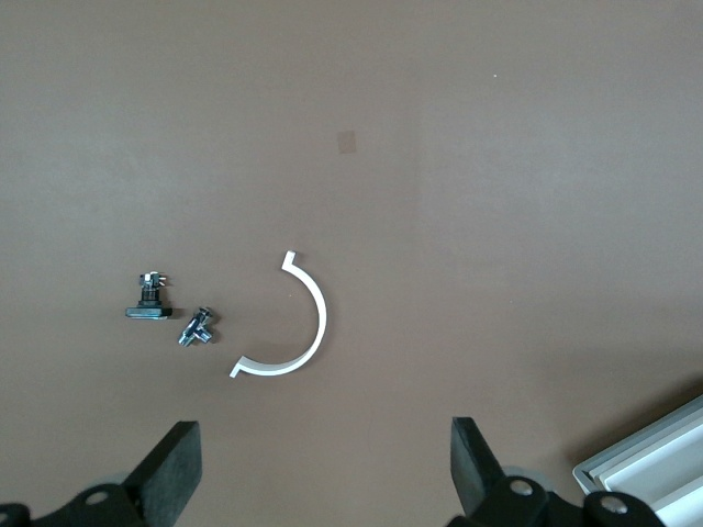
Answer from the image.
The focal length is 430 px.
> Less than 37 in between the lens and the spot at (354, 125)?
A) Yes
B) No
A) Yes
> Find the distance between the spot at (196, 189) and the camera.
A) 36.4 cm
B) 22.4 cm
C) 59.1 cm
C) 59.1 cm
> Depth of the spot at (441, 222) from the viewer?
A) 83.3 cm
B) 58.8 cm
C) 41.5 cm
B) 58.8 cm
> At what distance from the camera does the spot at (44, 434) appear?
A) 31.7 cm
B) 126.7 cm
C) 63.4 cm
C) 63.4 cm
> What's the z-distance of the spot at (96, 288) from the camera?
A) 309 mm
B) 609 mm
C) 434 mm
B) 609 mm
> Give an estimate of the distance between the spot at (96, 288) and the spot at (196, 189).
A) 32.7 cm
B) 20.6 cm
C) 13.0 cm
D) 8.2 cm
B) 20.6 cm
